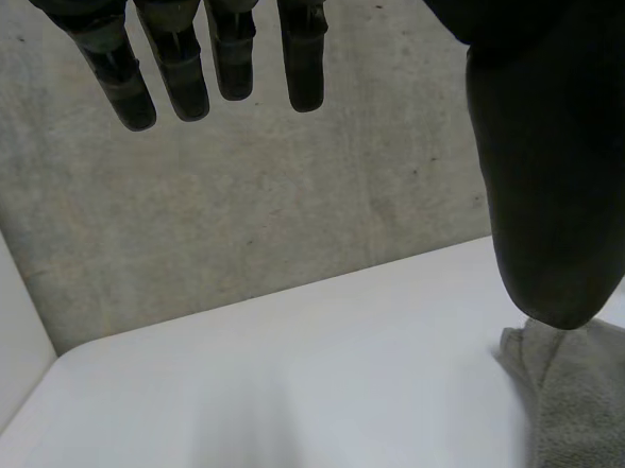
What's the z-distance of the point at <258, 117> from the camera? Tell me briefly. -> I'd estimate 0.658 m.
So how far away from us is the point at <449, 159> in this picture? Tell me briefly. -> About 0.733 m from the camera.
Are the camera and the towel @ <591, 397> separated by more than 0.7 m? Write 1 for yes and 0 for no. -> 0
Depth to the point at <479, 457>, please. Tell me briefly. -> 0.344 m or so.
